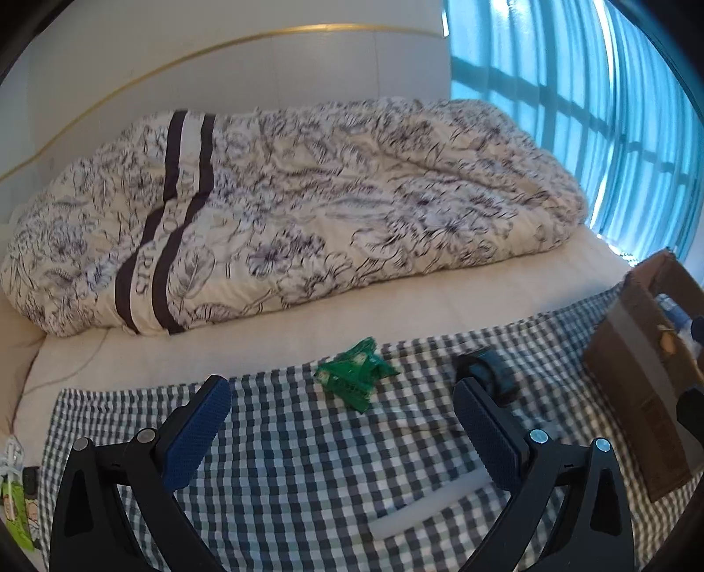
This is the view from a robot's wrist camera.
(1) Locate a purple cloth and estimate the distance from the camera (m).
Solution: This photo doesn't show any purple cloth.
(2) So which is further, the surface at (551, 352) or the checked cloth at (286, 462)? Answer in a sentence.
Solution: Of the surface at (551, 352) and the checked cloth at (286, 462), the camera is farther from the surface at (551, 352).
